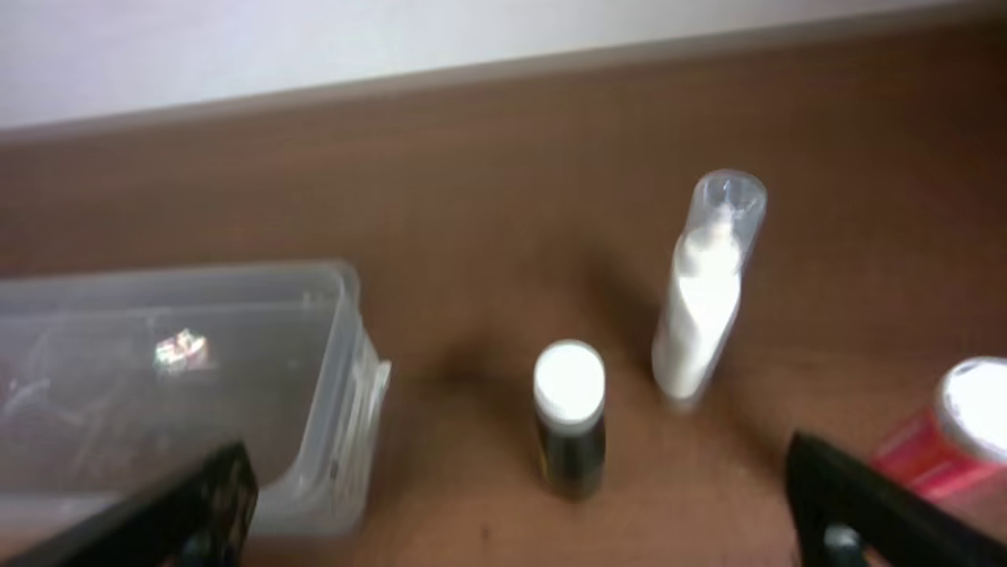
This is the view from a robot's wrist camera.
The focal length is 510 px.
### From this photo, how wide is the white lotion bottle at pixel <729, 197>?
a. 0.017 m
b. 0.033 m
b

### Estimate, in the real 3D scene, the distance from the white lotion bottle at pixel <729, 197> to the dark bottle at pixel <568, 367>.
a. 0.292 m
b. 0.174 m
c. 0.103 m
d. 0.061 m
c

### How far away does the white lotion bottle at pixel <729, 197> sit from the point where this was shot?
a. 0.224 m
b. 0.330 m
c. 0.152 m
a

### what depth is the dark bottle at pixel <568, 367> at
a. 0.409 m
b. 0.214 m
b

